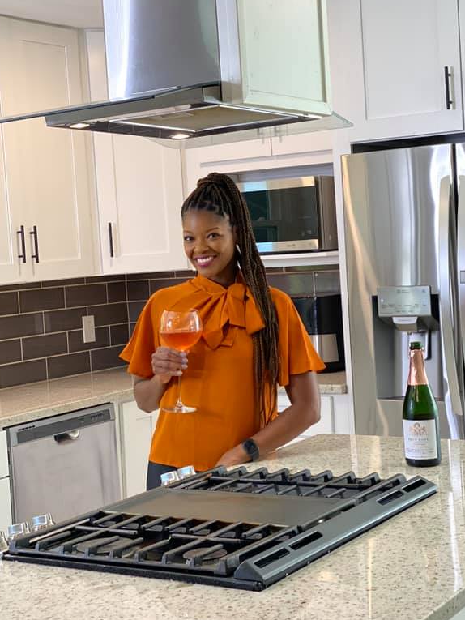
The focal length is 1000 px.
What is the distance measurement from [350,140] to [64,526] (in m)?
2.29

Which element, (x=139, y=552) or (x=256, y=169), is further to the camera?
(x=256, y=169)

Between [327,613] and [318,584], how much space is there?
12 cm

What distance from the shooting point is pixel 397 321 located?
3.59 meters

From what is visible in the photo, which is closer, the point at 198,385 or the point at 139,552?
the point at 139,552

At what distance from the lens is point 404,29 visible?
11.9 feet

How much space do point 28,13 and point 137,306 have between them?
5.22 ft

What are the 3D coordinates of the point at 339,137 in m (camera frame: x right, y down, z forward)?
(0.40, -0.65, 3.74)

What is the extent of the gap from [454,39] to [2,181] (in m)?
1.78

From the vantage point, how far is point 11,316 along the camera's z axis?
4350mm

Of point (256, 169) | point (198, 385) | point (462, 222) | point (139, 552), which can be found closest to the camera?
point (139, 552)

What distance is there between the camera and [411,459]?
2161 millimetres

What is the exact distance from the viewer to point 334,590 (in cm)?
143

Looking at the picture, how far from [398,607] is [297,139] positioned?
285 cm

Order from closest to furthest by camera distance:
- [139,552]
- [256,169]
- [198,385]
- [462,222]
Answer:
[139,552] → [198,385] → [462,222] → [256,169]

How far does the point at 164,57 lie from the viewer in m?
1.93

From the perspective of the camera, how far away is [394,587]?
1422 millimetres

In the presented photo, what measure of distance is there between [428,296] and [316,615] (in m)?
2.28

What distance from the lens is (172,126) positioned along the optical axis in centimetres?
216

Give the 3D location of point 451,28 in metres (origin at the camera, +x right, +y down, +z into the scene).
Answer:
(0.78, -1.00, 3.53)

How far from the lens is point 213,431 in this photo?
2376mm

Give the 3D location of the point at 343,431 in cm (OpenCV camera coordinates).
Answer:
(43, 46, 384)

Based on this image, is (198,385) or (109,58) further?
(198,385)
